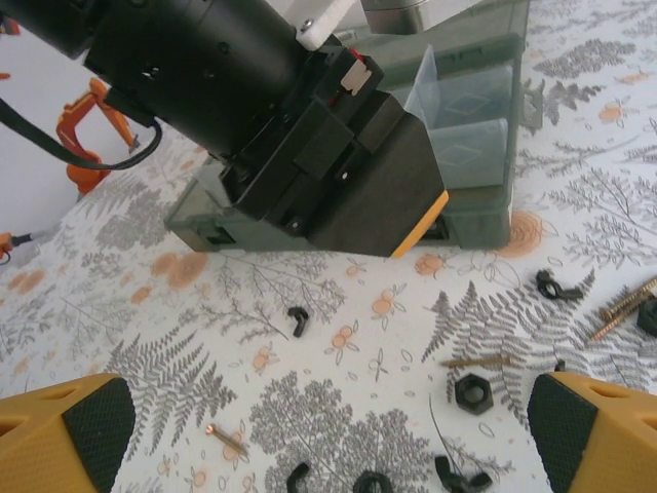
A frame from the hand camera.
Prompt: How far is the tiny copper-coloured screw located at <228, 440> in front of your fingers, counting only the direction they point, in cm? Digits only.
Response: 10.6

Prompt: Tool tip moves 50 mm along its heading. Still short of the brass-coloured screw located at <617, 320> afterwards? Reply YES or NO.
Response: YES

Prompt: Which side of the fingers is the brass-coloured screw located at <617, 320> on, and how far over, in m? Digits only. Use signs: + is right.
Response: 0.147

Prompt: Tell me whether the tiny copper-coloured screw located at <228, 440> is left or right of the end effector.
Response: left

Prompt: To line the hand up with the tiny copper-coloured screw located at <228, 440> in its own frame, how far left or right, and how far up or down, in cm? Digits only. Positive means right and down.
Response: -6.5, 15.3

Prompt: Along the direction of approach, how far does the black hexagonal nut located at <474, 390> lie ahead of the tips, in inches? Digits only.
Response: 3.5

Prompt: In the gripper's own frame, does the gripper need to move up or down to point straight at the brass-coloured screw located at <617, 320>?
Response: down

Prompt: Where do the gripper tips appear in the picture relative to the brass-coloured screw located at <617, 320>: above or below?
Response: below

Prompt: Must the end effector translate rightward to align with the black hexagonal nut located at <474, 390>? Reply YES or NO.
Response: YES

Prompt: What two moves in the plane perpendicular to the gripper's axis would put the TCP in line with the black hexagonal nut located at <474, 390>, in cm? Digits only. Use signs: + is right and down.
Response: 7.6, 9.2

